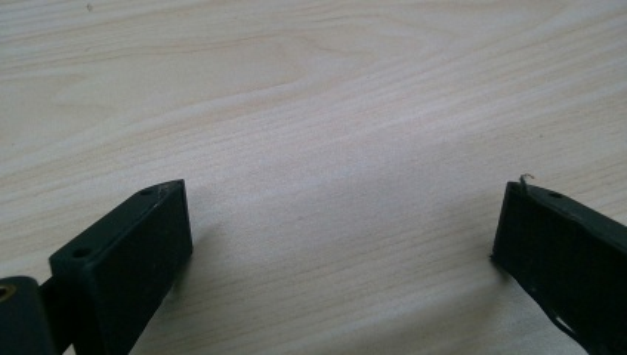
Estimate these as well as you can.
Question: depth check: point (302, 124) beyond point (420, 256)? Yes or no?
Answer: Yes.

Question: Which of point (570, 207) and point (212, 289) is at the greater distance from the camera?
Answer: Point (212, 289).

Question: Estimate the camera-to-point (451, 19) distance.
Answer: 14.6 centimetres.

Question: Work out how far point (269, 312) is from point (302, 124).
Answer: 6.5 centimetres.

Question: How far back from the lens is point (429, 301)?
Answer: 9.2 centimetres.

